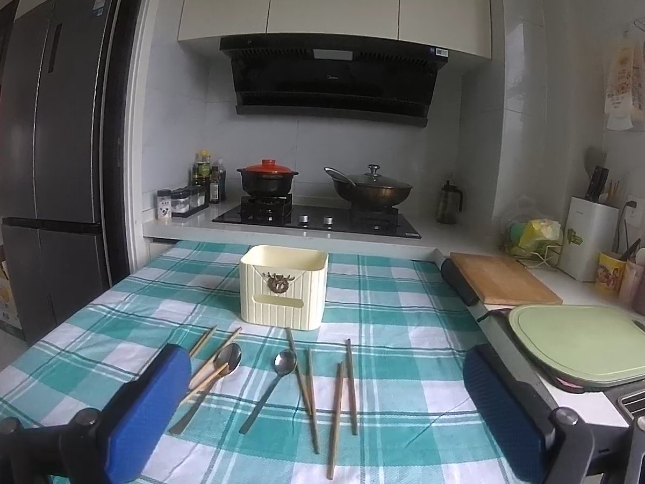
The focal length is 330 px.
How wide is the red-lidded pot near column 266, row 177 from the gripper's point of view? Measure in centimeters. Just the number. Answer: 20.6
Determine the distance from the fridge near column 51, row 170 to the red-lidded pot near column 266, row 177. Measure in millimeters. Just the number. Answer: 941
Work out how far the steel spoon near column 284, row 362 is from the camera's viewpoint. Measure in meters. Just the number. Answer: 0.507
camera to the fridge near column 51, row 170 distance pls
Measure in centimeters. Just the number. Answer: 98.6
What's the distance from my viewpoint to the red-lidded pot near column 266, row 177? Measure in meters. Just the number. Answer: 1.257
